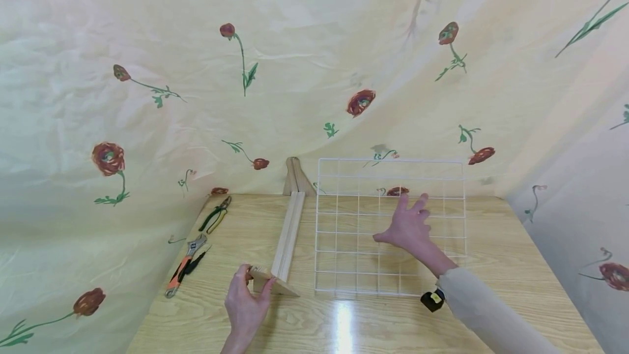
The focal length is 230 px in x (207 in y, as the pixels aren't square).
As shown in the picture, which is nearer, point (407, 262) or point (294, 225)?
point (407, 262)

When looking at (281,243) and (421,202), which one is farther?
(281,243)

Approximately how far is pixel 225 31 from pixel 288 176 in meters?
0.45

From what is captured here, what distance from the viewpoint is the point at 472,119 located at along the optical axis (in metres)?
0.53

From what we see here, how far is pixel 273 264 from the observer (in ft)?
2.08

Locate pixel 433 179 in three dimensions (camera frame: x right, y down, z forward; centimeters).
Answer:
(37.5, 0.7, 68.6)

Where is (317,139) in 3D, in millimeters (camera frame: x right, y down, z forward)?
(28, -111, 629)

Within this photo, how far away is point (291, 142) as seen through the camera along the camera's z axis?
64.7cm

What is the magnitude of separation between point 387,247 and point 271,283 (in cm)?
32.9

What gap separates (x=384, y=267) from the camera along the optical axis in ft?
1.95

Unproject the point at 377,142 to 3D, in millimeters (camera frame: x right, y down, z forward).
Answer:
(182, -99, 598)

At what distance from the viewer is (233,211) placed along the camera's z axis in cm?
82.1

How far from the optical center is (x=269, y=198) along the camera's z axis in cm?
84.5

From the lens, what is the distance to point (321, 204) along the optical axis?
79.7 centimetres

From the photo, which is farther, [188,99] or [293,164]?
[293,164]

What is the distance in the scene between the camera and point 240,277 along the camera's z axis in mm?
438

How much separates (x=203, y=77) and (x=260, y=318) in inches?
21.68

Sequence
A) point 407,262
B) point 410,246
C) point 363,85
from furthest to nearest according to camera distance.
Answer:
point 407,262
point 363,85
point 410,246

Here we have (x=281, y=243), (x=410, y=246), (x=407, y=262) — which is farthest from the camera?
(x=281, y=243)

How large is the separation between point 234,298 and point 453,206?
65.5cm

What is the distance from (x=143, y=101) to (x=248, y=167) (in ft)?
1.09

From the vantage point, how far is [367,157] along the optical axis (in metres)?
0.64

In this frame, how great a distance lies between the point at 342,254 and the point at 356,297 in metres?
0.12
